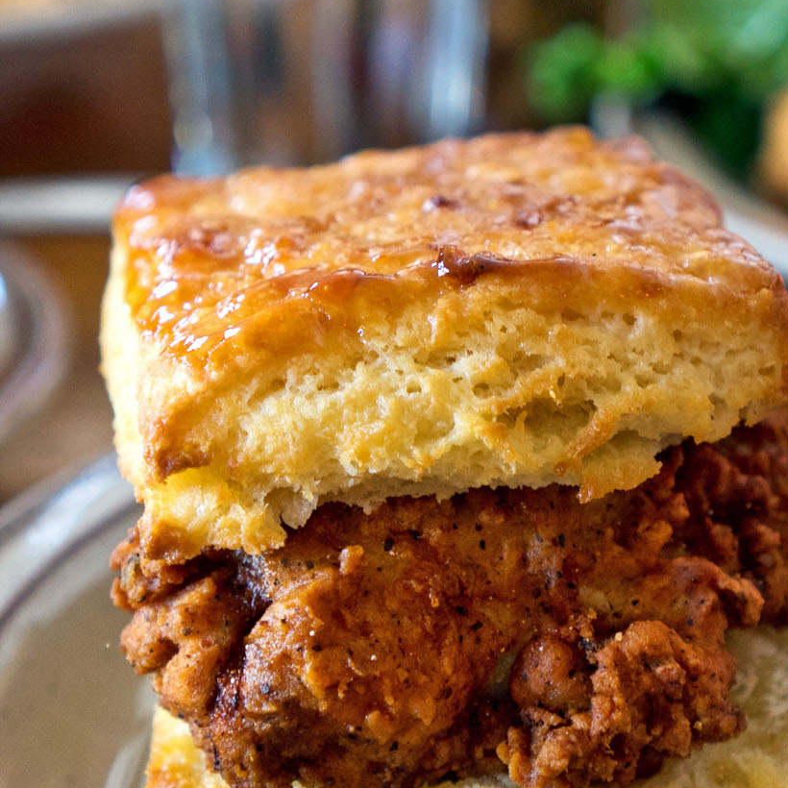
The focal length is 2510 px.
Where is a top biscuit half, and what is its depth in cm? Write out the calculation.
Position in the image: (428, 332)
Edge pixels: (106, 368), (780, 290)
Size in the image = sqrt((780 - 106)**2 + (368 - 290)**2) = 678 px
True size ~ 7.6 cm
Depth = focal length * true size / size in the image = 2510 * 7.6 / 678 = 28.1 cm
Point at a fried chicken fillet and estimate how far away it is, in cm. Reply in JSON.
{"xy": [482, 626], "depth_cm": 28.6}
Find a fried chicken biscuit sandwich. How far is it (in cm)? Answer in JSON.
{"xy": [490, 553], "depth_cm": 28.8}
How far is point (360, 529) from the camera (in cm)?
28.5
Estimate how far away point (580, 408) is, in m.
0.281
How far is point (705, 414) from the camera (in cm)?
28.3
